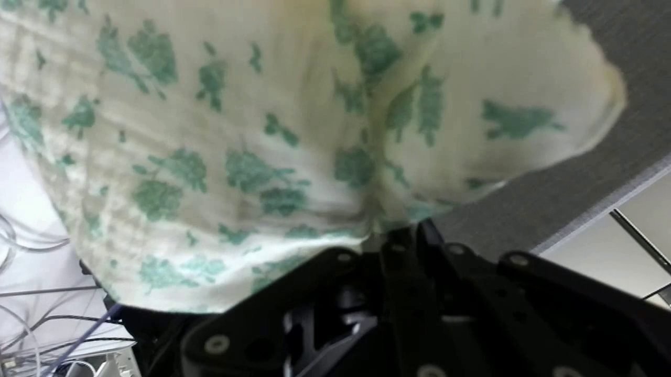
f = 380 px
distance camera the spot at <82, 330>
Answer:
83.4 cm
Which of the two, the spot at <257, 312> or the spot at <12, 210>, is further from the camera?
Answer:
The spot at <12, 210>
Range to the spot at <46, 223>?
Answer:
61.8 cm
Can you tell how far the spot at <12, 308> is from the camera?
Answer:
70.8 cm
